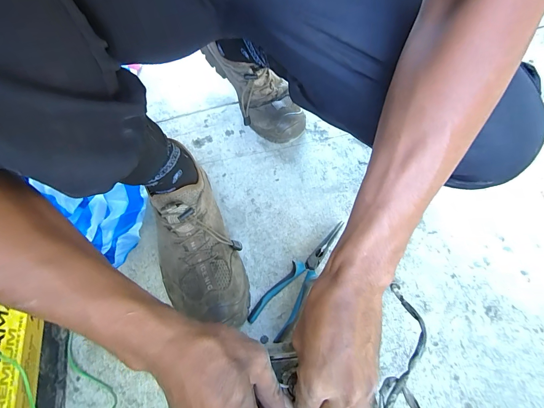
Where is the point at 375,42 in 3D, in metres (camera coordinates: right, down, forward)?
(0.097, -0.151, 0.269)

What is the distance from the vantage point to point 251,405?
215 mm

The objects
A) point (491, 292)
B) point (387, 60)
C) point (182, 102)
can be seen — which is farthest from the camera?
point (182, 102)

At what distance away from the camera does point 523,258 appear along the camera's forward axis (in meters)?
0.409

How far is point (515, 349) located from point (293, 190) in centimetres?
36.2

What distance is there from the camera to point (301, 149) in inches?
21.13

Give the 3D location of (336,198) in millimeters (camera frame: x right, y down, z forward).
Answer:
(107, -9, 482)

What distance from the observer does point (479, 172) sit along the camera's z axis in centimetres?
28.0

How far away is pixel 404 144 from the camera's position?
221mm

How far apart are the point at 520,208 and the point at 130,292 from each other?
55.8 cm

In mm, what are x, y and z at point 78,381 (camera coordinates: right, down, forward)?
(-252, 232, 376)

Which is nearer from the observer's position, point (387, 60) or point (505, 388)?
point (387, 60)

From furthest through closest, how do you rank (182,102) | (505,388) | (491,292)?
(182,102) > (491,292) > (505,388)

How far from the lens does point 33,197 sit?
9.01 inches

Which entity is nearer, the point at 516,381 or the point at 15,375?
the point at 15,375

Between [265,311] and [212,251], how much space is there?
0.370 feet

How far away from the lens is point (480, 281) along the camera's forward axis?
0.399 m

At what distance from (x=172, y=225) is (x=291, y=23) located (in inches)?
10.60

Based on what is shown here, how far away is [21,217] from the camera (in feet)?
0.674

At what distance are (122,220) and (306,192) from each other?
29.9 cm

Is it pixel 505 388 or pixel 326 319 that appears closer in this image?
pixel 326 319

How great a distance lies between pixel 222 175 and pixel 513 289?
465 millimetres

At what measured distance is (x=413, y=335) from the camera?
37.2cm
